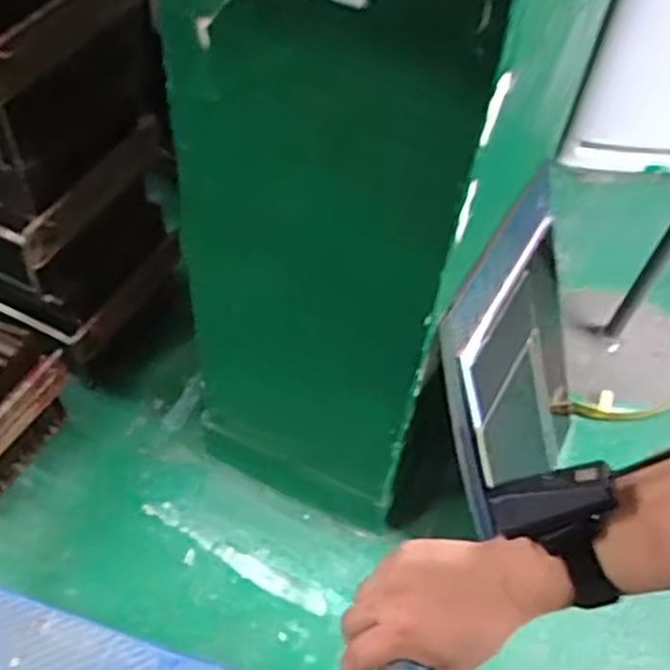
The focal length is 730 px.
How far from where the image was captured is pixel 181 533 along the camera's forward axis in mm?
1461

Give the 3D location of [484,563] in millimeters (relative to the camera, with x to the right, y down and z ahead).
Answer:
(103, 161, 513)

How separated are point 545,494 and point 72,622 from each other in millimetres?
949

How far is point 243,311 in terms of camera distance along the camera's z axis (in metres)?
1.302

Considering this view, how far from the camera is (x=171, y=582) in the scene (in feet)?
4.553

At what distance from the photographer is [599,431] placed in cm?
174.1

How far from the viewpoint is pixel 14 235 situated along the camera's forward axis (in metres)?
1.362

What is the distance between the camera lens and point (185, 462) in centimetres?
160.7

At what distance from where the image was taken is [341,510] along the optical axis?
1.483 m

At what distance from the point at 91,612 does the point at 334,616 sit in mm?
482

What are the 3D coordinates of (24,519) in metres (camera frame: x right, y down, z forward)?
(-0.664, 0.388, 1.446)

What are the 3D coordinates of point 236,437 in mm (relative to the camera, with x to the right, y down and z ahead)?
(-208, 216, 1514)

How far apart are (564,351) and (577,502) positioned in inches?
56.59

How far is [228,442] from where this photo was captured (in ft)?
5.000

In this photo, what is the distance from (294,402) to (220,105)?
0.598 m

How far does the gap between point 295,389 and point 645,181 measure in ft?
5.729

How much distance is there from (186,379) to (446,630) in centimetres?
129.4

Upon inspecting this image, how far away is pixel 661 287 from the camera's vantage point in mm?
2063
